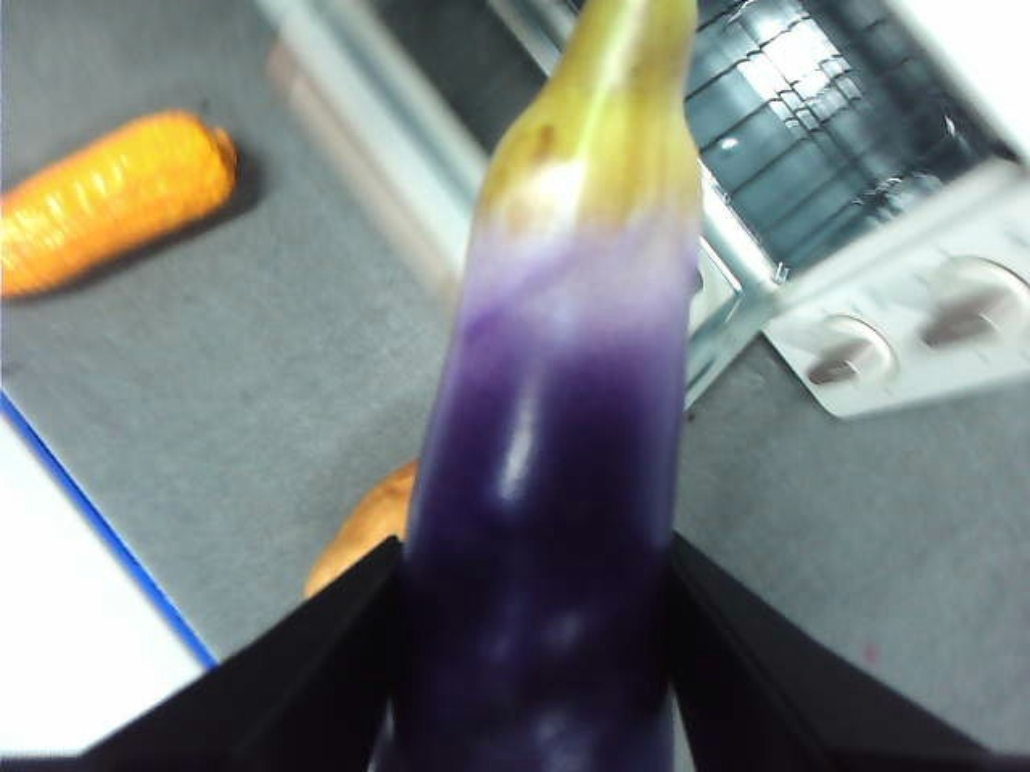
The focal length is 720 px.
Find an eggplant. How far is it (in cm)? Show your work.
Pixel: (556, 402)
Edge pixels: (442, 380), (683, 392)
Size in pixels = sqrt((683 - 442)^2 + (392 - 380)^2) = 241 px
Real size ≈ 3.3 cm
Depth = focal length * real size / size in pixels = 720 * 3.3 / 241 = 9.9 cm
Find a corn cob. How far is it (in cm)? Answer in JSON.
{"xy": [113, 192], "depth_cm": 31.8}
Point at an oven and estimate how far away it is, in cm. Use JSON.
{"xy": [902, 324], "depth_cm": 30.4}
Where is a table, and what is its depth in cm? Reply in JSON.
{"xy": [242, 369], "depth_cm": 35.0}
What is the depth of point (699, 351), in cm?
40.5
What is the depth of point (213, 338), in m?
0.35
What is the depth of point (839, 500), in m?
0.41
